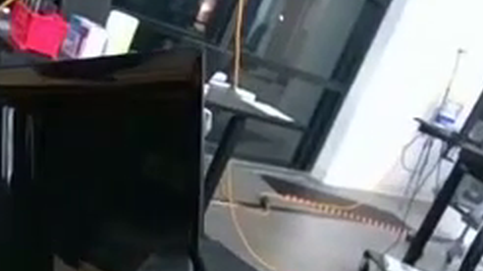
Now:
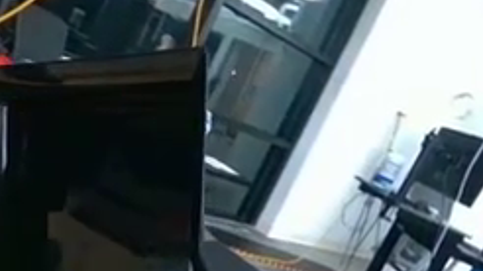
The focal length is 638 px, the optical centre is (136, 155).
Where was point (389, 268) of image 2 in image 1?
[451, 210]
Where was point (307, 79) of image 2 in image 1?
[360, 19]
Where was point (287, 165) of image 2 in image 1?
[342, 109]
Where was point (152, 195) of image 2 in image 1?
moved
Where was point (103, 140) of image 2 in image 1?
moved
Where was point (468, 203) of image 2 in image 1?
out of view
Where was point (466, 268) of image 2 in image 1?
out of view
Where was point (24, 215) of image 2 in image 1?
moved
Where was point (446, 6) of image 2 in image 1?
out of view
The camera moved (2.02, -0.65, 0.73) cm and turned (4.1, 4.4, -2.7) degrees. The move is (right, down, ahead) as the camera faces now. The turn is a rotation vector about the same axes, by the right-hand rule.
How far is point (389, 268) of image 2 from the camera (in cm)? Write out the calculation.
Match in image 1: (451, 210)
Lens distortion: small
Corrected for the turn = (451, 210) rotated by (-4.1, -4.4, 2.7) degrees = (391, 267)
Disparity in x = 391 - 389 = 2 px, too small to triangulate
Depth ≈ 392.9 cm
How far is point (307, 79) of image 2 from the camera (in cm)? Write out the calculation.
Match in image 1: (360, 19)
Lens distortion: small
Corrected for the turn = (360, 19) rotated by (-4.1, -4.4, 2.7) degrees = (309, 78)
Disparity in x = 309 - 307 = 2 px, too small to triangulate
Depth ≈ 520.8 cm
